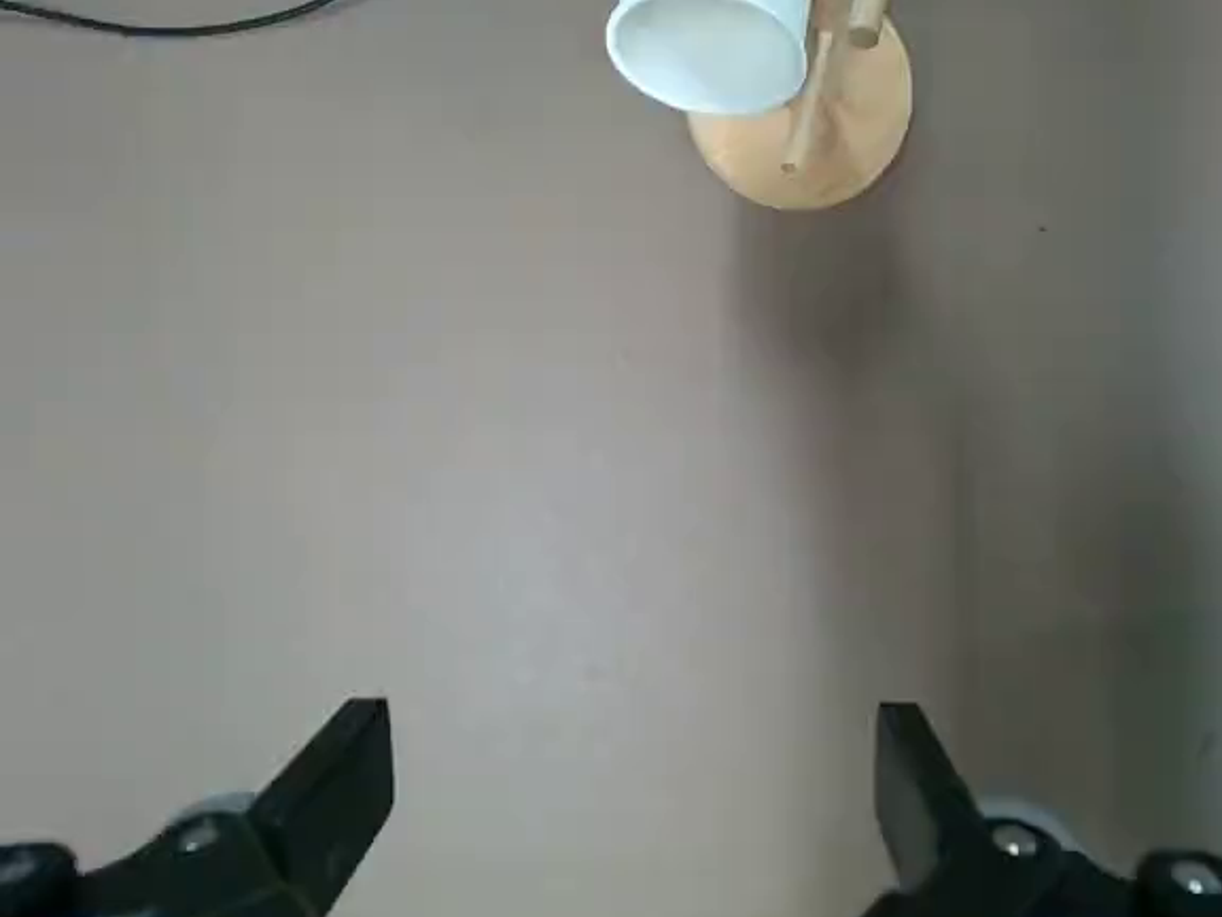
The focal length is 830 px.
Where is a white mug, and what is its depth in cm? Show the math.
Pixel: (713, 9)
Endpoints: (609, 20), (807, 20)
Size in pixels = 807 − 609 = 198 px
Real size ≈ 8.5 cm
Depth = focal length × real size ÷ size in pixels = 830 × 8.5 ÷ 198 = 35.6 cm
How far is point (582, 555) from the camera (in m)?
0.594
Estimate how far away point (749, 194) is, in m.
0.559
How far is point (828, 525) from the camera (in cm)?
59.0
